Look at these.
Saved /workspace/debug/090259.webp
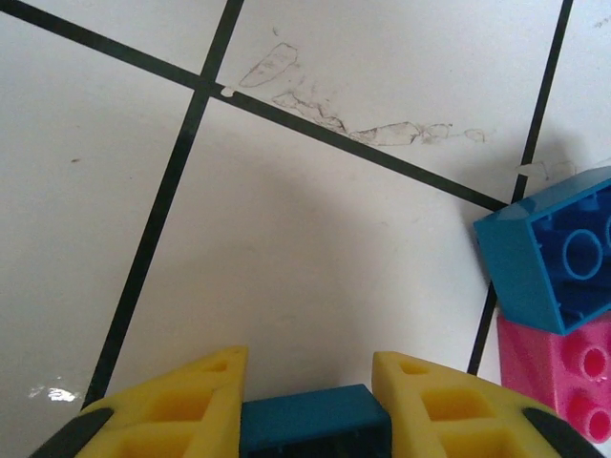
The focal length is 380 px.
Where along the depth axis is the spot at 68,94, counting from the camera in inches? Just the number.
3.4
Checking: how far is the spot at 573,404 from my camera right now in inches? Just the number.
3.9
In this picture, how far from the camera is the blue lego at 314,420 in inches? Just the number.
3.2
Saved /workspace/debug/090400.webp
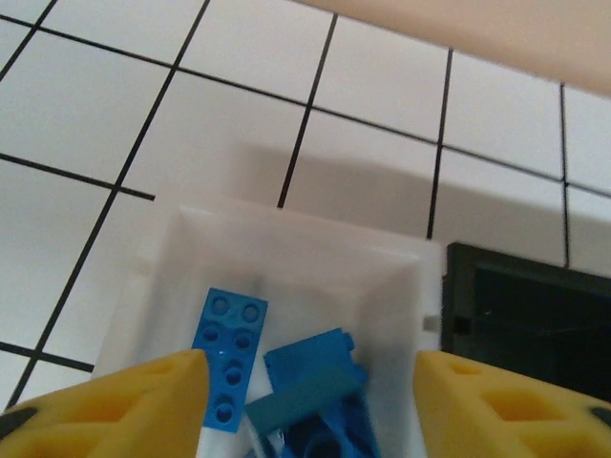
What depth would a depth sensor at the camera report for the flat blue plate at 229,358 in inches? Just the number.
7.1
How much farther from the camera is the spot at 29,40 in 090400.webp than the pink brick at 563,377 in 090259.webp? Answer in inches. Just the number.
6.3
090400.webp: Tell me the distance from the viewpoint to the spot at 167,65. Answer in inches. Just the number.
10.5
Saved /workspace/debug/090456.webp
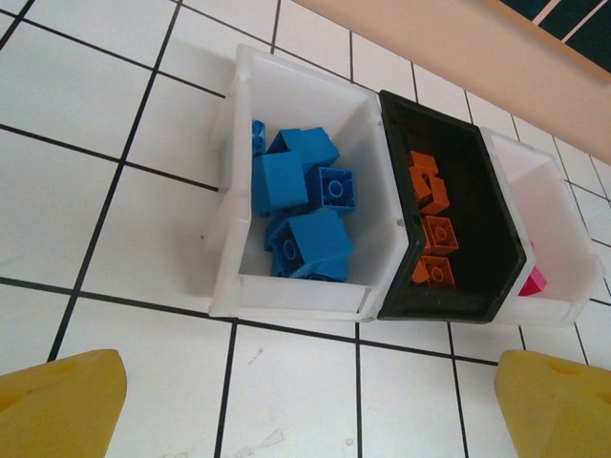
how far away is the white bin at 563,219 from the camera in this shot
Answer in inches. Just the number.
15.2
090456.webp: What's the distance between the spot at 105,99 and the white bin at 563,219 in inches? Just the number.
17.4
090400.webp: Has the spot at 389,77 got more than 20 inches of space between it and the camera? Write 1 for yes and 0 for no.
0
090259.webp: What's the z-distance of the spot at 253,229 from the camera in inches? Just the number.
3.9
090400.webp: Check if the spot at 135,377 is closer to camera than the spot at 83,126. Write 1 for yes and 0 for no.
1
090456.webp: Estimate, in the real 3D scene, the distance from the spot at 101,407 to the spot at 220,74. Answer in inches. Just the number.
12.9
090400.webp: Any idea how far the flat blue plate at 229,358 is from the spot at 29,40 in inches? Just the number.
10.2
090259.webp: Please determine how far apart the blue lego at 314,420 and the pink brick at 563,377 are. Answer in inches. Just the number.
2.7
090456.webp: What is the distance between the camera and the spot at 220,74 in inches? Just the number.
13.9
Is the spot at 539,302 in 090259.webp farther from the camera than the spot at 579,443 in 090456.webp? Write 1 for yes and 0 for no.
1
